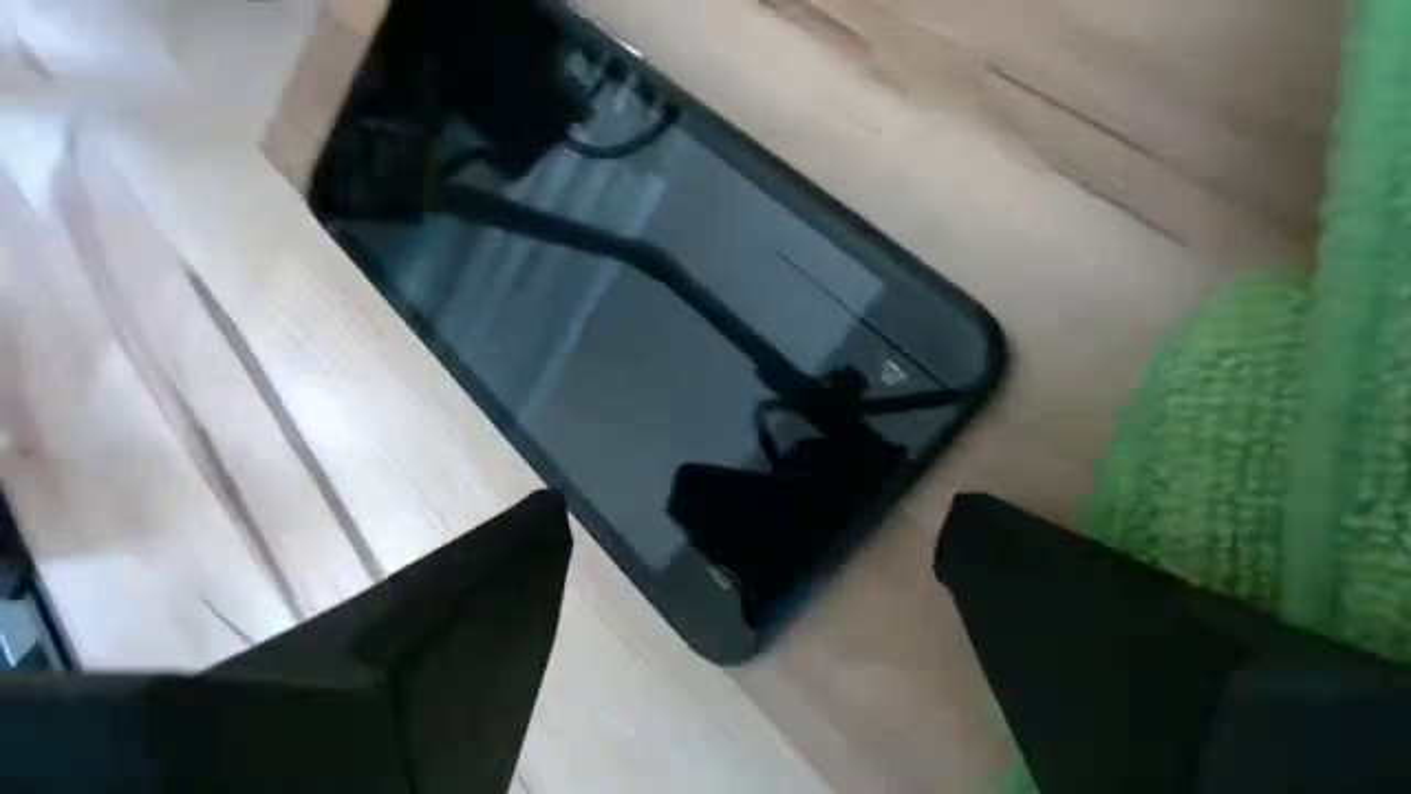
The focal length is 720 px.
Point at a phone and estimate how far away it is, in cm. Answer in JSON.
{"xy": [660, 331], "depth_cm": 13.1}
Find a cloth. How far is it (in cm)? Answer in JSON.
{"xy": [1257, 442], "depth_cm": 8.4}
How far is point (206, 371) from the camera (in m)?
0.21
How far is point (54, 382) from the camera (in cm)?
25.2
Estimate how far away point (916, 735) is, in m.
0.11
